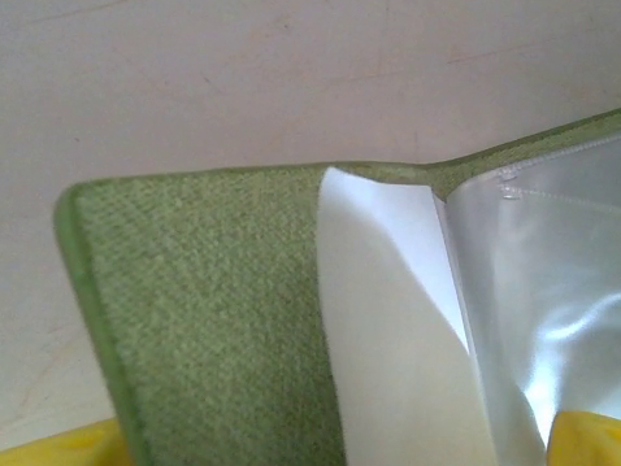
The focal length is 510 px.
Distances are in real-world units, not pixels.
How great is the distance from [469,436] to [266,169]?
2.68 inches

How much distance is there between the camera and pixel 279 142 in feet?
0.355

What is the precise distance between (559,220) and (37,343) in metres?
0.110

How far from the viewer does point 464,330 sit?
0.103m

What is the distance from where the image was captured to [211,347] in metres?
0.072

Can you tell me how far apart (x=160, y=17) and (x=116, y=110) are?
0.072 ft

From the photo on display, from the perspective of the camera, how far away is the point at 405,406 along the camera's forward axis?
94mm

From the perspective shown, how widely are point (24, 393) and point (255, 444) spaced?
0.176 feet

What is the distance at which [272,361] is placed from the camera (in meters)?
0.077

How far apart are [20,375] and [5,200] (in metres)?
0.034

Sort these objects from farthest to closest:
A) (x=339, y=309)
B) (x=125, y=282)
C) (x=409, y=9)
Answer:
(x=409, y=9), (x=339, y=309), (x=125, y=282)

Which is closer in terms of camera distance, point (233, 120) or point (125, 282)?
point (125, 282)

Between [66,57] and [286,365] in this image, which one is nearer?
[286,365]

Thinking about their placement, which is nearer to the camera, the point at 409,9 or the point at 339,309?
the point at 339,309

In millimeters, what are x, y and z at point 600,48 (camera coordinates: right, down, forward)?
(68, -44, 117)

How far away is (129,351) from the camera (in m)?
0.068

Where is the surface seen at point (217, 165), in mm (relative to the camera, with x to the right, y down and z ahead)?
(-19, -14, 107)

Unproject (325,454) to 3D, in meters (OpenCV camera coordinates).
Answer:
(0.002, 0.035, 0.079)

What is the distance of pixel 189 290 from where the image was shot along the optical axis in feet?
0.238

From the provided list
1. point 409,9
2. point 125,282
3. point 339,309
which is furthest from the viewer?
point 409,9

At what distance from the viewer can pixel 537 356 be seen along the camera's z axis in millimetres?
105

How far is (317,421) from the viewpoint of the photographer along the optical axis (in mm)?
79
